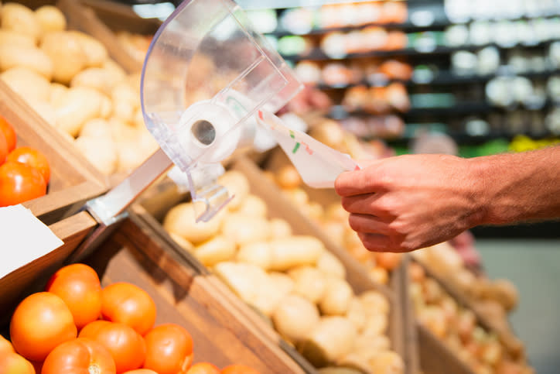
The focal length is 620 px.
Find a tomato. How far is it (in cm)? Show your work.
Pixel: (41, 325)
Opposite edges: (18, 352), (62, 300)
Span in the image = sqrt((62 - 18)^2 + (352 - 300)^2) = 68 px
True span: about 7.2 cm
Distance = focal length * true span / span in the image = 620 * 7.2 / 68 = 65.6 cm
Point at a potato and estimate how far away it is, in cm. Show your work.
Pixel: (189, 224)
Opposite edges: (165, 217), (217, 231)
Span in the image = sqrt((217 - 165)^2 + (231 - 217)^2) = 54 px
True span: about 8.6 cm
Distance = focal length * true span / span in the image = 620 * 8.6 / 54 = 98.7 cm
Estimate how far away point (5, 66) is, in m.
0.942
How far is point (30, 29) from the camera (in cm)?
102.4
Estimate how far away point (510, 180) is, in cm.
73.6
